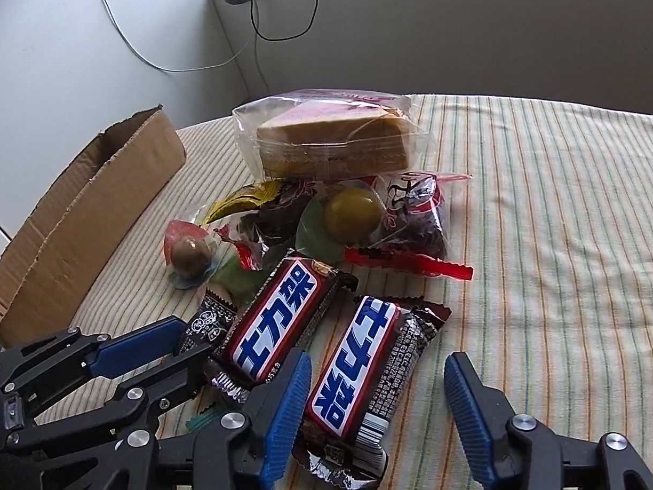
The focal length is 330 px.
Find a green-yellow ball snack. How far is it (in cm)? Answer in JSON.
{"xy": [350, 214], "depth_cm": 15.8}
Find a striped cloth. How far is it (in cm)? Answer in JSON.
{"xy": [612, 257], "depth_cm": 14.1}
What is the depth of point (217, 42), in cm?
53.6
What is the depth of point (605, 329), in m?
0.12
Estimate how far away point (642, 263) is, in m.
0.14
